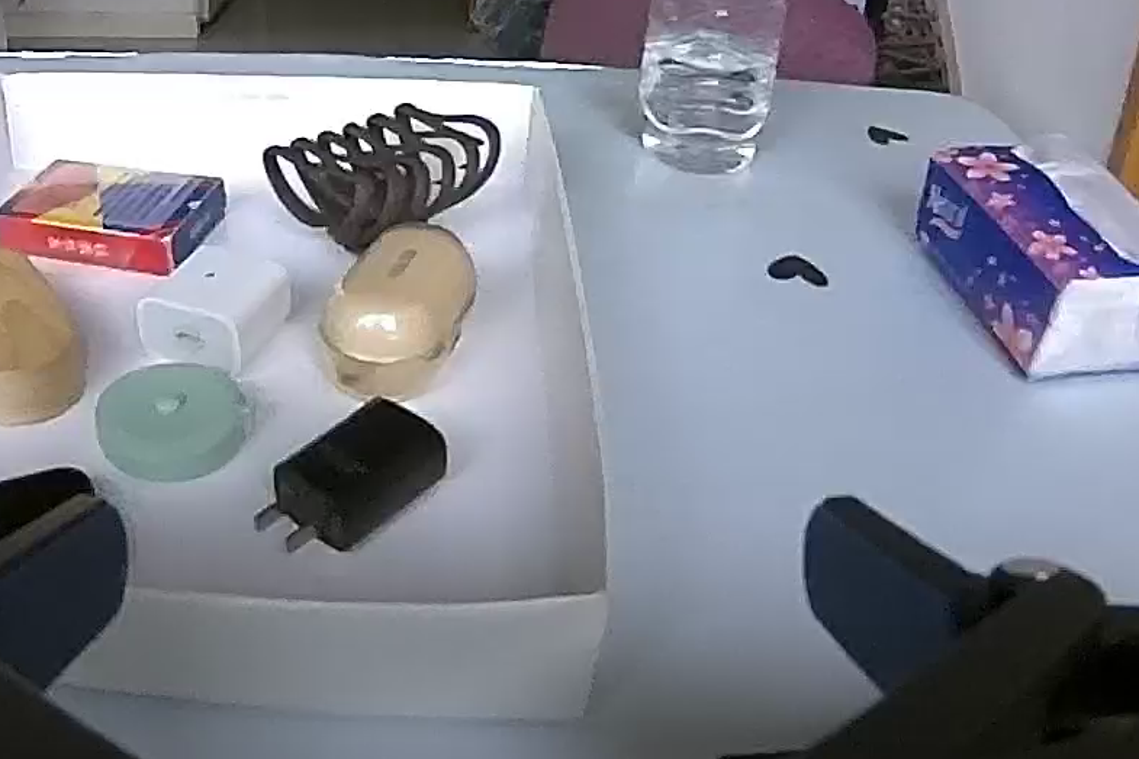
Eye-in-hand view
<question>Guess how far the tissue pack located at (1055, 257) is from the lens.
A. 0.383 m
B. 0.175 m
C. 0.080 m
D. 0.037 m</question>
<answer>A</answer>
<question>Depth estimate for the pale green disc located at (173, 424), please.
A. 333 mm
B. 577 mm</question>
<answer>A</answer>
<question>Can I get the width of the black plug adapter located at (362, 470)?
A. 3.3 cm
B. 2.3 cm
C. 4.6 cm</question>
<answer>A</answer>
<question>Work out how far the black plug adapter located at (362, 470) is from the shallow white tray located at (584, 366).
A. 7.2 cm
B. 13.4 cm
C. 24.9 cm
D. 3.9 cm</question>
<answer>A</answer>
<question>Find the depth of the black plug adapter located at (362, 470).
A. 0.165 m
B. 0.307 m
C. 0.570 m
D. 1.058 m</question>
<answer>B</answer>
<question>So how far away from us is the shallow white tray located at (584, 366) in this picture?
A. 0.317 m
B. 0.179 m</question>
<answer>A</answer>
